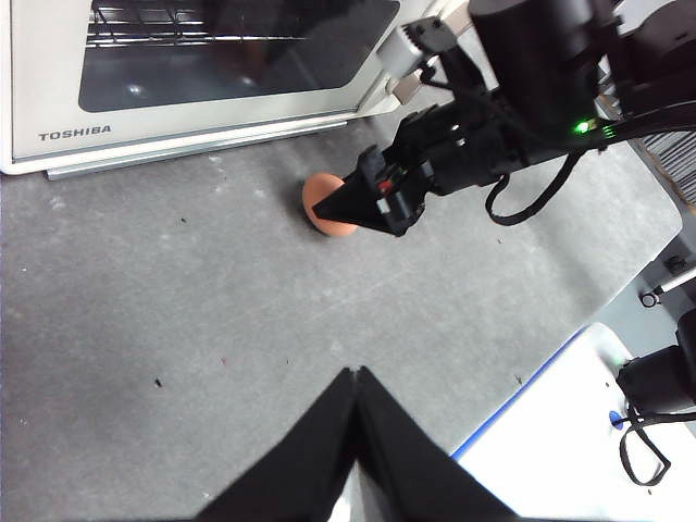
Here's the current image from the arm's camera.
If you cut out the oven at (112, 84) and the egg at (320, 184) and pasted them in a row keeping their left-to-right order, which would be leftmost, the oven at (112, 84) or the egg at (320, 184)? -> The oven
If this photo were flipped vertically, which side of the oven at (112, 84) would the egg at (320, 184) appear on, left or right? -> Right
